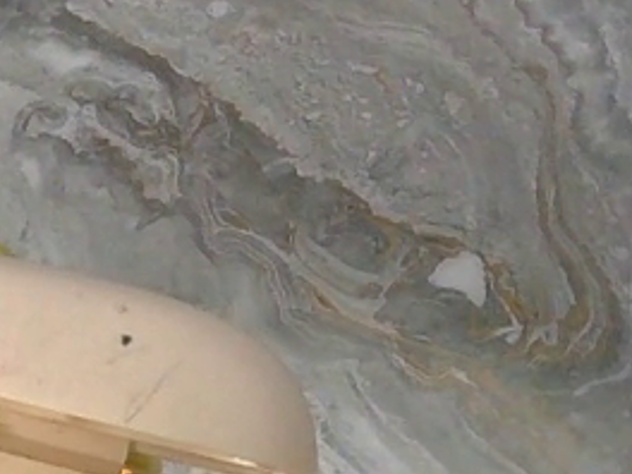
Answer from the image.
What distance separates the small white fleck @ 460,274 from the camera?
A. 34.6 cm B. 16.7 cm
A
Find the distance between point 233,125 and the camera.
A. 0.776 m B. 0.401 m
B
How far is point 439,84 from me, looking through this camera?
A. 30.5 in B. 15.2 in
B
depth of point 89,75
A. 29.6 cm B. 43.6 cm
B
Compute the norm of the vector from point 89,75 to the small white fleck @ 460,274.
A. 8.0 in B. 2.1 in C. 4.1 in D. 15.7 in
A
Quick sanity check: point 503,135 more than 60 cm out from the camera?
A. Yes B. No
B
